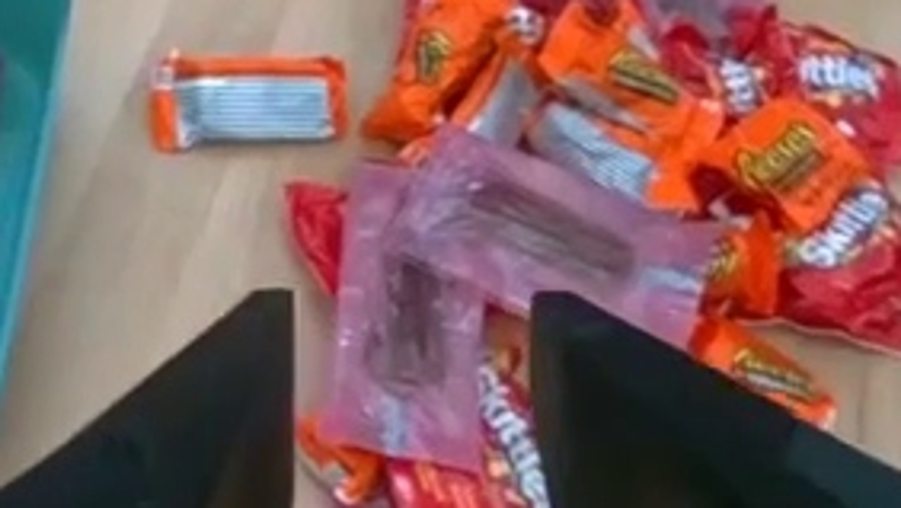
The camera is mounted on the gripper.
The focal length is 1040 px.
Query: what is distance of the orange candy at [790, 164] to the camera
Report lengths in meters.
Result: That's 0.413 meters.
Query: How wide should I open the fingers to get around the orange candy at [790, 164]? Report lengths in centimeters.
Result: 4.8 centimeters, roughly.
